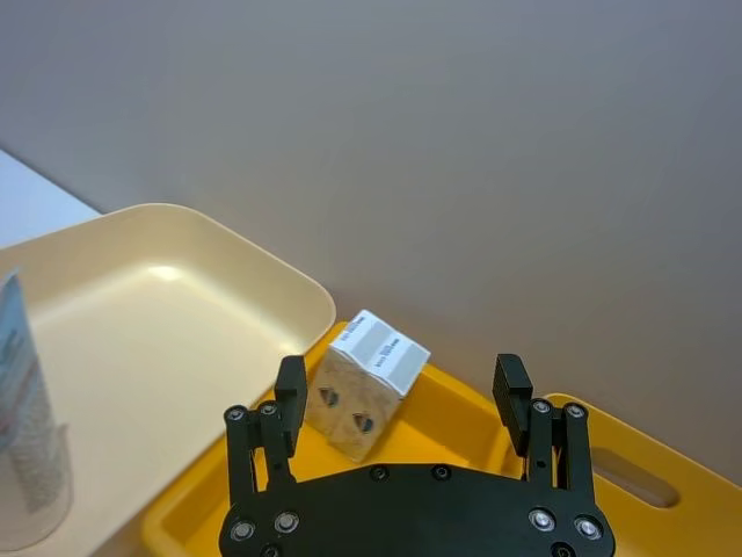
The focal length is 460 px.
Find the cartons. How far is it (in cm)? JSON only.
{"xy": [365, 376], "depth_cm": 34.7}
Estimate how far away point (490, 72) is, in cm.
30.4
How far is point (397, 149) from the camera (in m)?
0.36
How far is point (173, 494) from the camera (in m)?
0.26
